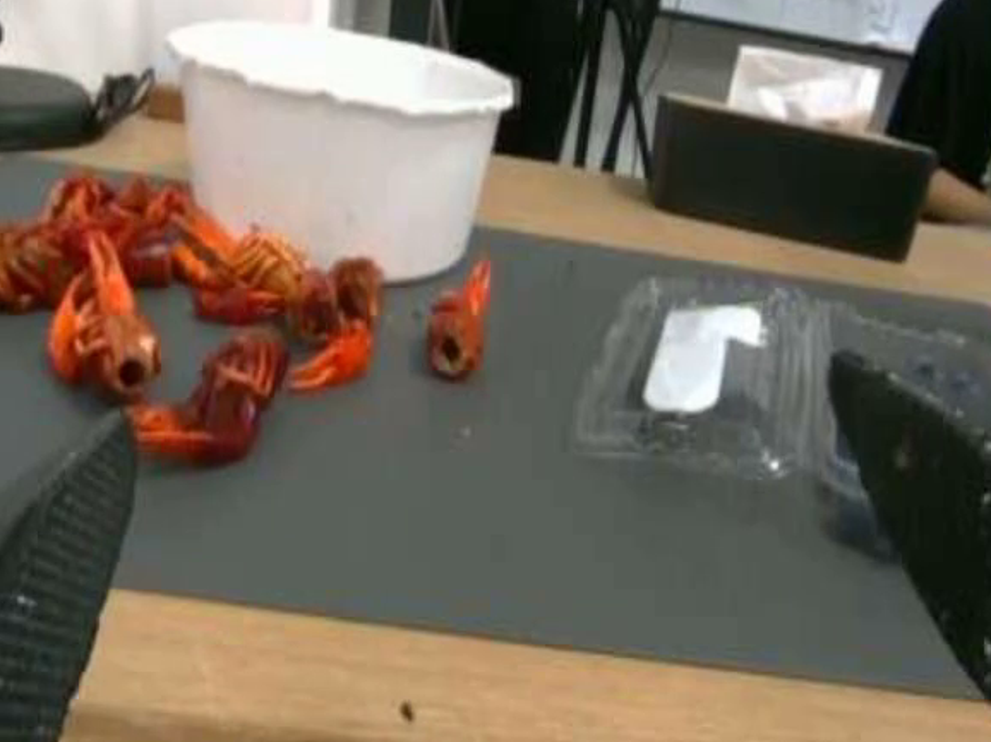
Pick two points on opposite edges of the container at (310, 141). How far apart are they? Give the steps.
Physical size ≈ 18.4 cm
Edges: (185, 113), (483, 180)
Apparent size = √((483 - 185)² + (180 - 113)²) = 305 px
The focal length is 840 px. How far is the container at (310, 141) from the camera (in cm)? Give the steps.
Depth = focal length · physical size / apparent size = 840 · 18.4 / 305 = 50.7 cm
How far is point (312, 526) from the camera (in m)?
0.32
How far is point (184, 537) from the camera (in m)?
0.30
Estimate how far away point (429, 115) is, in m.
0.47
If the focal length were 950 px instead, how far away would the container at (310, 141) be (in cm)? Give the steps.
Depth = focal length · physical size / apparent size = 950 · 18.4 / 305 = 57.3 cm
